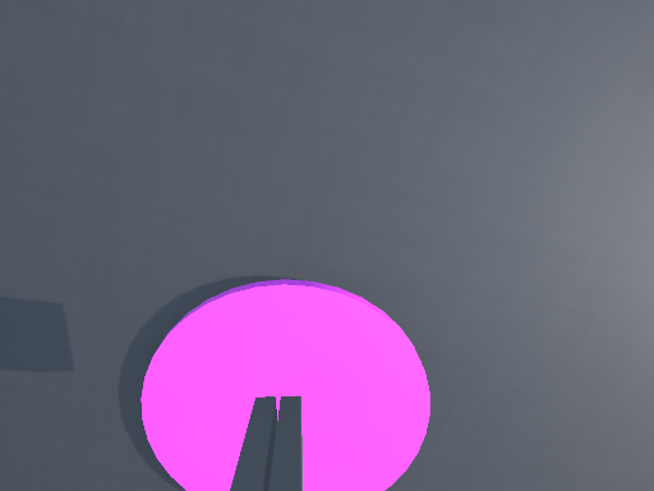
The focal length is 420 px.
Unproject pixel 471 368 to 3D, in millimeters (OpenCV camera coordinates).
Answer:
(49, 41, 140)

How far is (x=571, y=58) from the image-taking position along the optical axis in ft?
0.362

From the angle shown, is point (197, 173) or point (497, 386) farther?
point (497, 386)

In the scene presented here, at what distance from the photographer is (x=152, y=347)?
0.133 m

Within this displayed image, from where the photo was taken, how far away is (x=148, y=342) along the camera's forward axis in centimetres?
13.2

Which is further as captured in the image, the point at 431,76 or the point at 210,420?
the point at 210,420

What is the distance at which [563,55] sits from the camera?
0.361ft

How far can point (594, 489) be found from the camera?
159 millimetres

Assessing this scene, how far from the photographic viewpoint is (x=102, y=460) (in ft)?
0.480

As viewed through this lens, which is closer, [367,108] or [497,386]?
[367,108]

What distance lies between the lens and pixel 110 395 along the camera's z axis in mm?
138

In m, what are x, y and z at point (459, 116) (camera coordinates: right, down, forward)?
(0.036, -0.035, 0.114)

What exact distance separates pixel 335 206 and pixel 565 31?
0.075 meters

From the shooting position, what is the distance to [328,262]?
126 millimetres

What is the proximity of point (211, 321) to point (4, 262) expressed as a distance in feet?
0.205

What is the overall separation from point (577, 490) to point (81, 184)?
0.202m

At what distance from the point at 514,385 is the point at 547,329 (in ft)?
0.075
